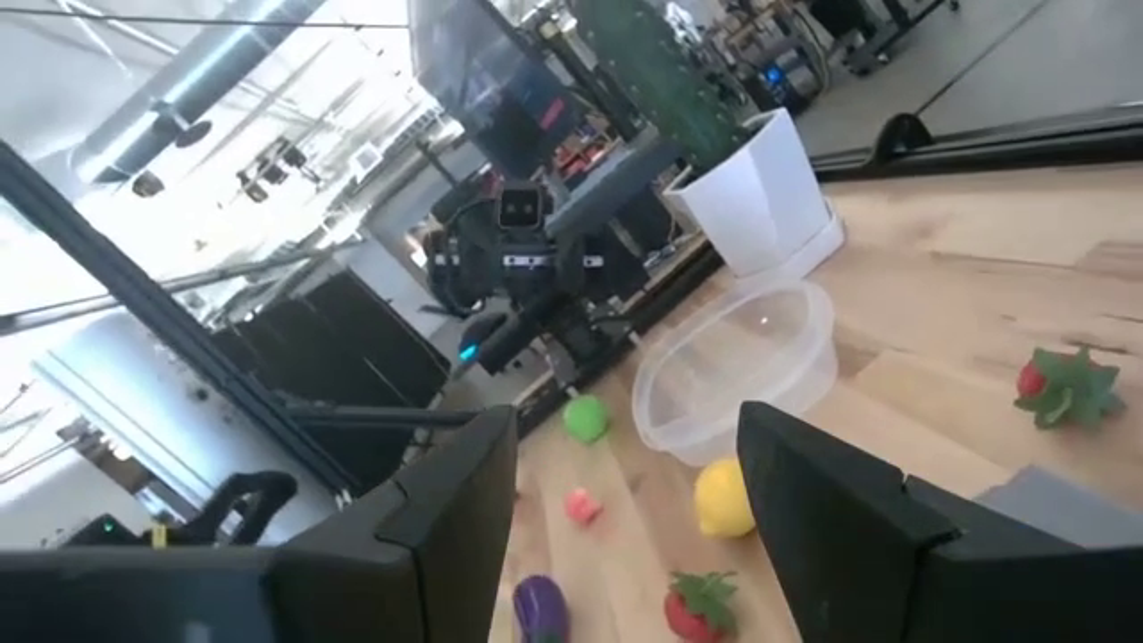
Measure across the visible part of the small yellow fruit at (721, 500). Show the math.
Actual size ≈ 4.4 cm
Opposite edges: (712, 463), (730, 536)
Size in pixels = √((730 - 712)² + (536 - 463)²) = 75 px
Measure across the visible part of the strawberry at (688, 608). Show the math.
Actual size ≈ 3.3 cm
Opposite edges: (665, 608), (727, 608)
Size in pixels = 727 - 665 = 62 px
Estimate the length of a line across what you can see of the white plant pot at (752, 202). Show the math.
Actual size ≈ 13.6 cm
Opposite edges: (728, 159), (812, 266)
Size in pixels = √((812 - 728)² + (266 - 159)²) = 136 px
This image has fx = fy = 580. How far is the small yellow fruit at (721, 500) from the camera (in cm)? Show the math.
Depth = focal length · actual size / size in pixels = 580 · 4.4 / 75 = 34.0 cm
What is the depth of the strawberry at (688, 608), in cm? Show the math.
Depth = focal length · actual size / size in pixels = 580 · 3.3 / 62 = 30.9 cm
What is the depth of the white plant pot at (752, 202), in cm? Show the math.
Depth = focal length · actual size / size in pixels = 580 · 13.6 / 136 = 58.0 cm
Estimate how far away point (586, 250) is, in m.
0.616
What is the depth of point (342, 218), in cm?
441.8
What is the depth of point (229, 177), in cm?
417.6
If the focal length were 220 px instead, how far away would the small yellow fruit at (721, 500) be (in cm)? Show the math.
Depth = focal length · actual size / size in pixels = 220 · 4.4 / 75 = 12.9 cm
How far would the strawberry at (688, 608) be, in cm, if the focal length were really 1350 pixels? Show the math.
Depth = focal length · actual size / size in pixels = 1350 · 3.3 / 62 = 71.9 cm
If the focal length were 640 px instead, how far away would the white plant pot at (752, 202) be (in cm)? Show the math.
Depth = focal length · actual size / size in pixels = 640 · 13.6 / 136 = 64.0 cm
